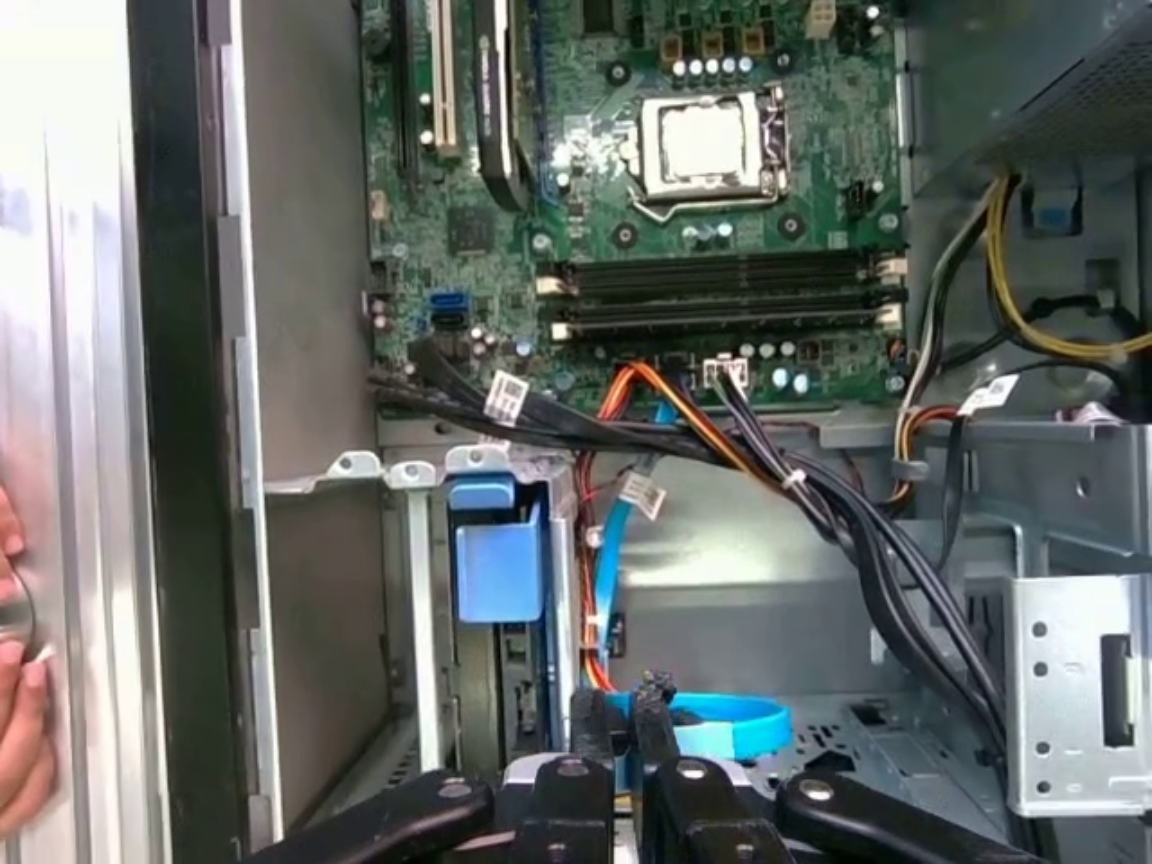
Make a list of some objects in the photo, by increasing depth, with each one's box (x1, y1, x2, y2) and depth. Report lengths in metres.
blue plastic latch: [607, 693, 792, 760], 0.166 m
metal drive bracket: [1008, 574, 1152, 817], 0.177 m
metal drive bracket: [351, 443, 578, 770], 0.191 m
blue plastic latch: [448, 477, 544, 623], 0.193 m
orange wire: [578, 367, 637, 691], 0.288 m
yellow wire: [986, 176, 1152, 360], 0.300 m
orange wire: [887, 405, 958, 504], 0.300 m
black RAM slot: [558, 290, 907, 340], 0.311 m
black RAM slot: [556, 252, 875, 302], 0.315 m
black RAM slot: [391, 0, 419, 198], 0.327 m
green motherboard: [362, 0, 904, 409], 0.328 m

